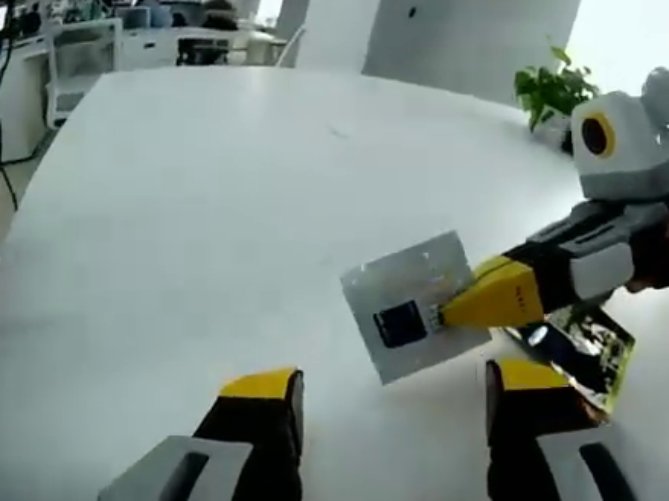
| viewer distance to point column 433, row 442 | 14.7 cm |
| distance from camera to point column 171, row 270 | 21.0 cm |
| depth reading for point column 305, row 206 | 30.4 cm |
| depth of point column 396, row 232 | 29.8 cm |
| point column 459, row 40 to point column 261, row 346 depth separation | 219.1 cm |
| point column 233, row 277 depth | 21.8 cm |
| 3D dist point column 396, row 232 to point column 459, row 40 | 302.7 cm |
